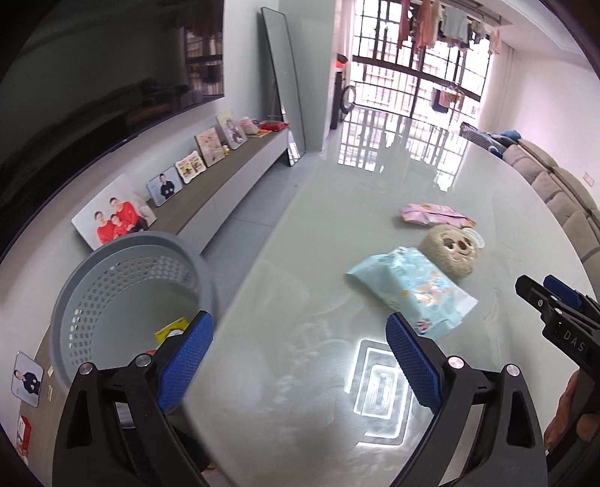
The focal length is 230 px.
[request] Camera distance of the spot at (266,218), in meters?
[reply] Approx. 1.411 m
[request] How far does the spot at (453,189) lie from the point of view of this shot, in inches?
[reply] Approx. 14.8 in
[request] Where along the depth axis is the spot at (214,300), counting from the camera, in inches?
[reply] Approx. 8.7 in
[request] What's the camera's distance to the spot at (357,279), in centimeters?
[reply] Approx. 21.7 cm
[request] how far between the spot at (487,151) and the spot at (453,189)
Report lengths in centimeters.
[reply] Approx. 71.3 cm
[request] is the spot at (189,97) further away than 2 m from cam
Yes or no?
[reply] No
